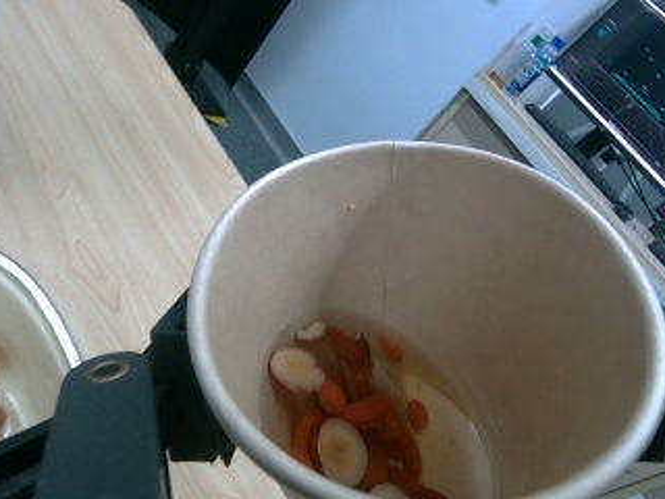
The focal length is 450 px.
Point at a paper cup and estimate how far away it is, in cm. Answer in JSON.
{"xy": [433, 312], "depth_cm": 12.6}
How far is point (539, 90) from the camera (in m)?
1.636
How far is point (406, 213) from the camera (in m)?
0.110
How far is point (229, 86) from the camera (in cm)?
171.7
